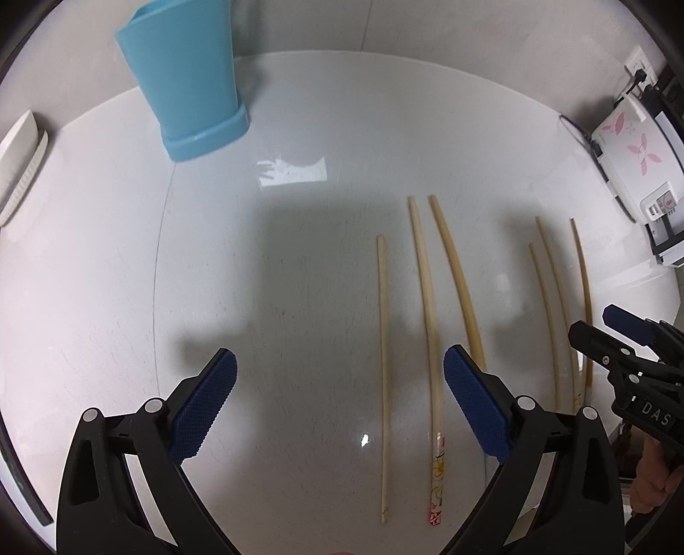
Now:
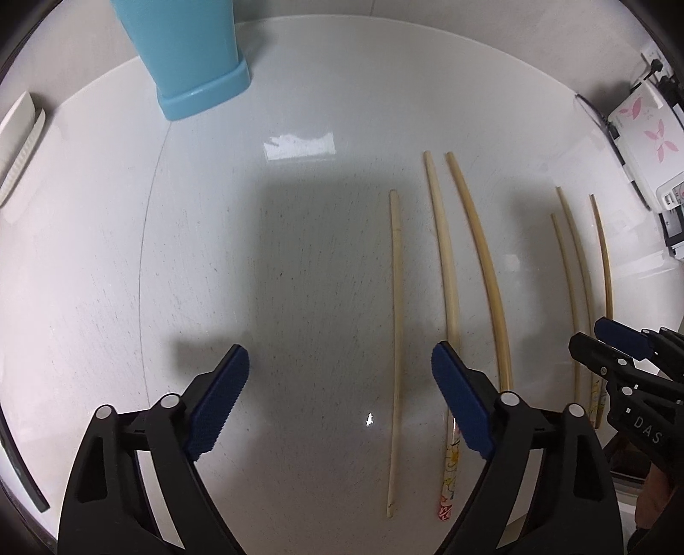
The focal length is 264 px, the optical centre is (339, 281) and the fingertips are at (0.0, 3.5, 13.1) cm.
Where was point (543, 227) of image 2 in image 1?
[525, 251]
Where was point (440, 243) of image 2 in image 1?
[422, 282]
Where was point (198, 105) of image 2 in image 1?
[202, 148]
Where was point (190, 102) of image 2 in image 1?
[194, 145]
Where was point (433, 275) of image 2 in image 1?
[416, 310]
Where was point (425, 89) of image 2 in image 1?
[412, 126]
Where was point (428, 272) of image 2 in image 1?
[412, 307]
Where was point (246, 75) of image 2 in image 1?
[245, 120]
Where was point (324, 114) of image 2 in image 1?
[318, 147]
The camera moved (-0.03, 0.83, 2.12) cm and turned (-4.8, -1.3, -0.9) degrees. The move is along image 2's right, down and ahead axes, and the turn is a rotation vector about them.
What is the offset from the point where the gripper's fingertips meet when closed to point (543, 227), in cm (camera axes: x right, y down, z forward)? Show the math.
In image 1: (525, 251)
Lens distortion: too large to triangulate
Depth by eye ~ 15.4 cm
Right of the camera ~ 15.6 cm
Down from the camera ~ -4.1 cm
Offset = (right, down, depth) - fingertips = (15.6, -4.1, 15.4) - (0.0, 3.5, 13.1) = (15.6, -7.6, 2.3) cm
Between the fingers? no
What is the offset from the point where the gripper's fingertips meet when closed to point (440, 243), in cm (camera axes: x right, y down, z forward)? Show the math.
In image 1: (422, 282)
Lens distortion: too large to triangulate
Depth by eye ~ 14.1 cm
Right of the camera ~ 5.7 cm
Down from the camera ~ -2.1 cm
Offset = (right, down, depth) - fingertips = (5.7, -2.1, 14.1) - (0.0, 3.5, 13.1) = (5.7, -5.6, 1.0) cm
Between the fingers? no
